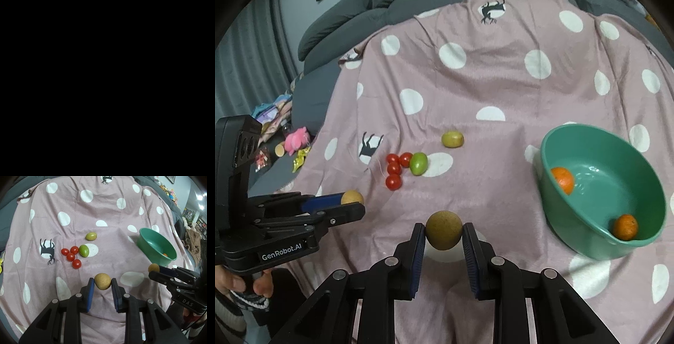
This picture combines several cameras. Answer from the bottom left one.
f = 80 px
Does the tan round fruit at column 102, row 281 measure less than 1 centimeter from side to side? no
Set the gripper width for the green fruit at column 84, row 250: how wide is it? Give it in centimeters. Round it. about 4 centimeters
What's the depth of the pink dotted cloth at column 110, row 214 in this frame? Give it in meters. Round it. about 0.39 meters
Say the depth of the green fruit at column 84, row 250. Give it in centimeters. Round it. about 25 centimeters
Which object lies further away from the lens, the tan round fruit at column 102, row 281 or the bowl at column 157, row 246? the bowl
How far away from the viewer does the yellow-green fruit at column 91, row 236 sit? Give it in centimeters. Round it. about 31 centimeters
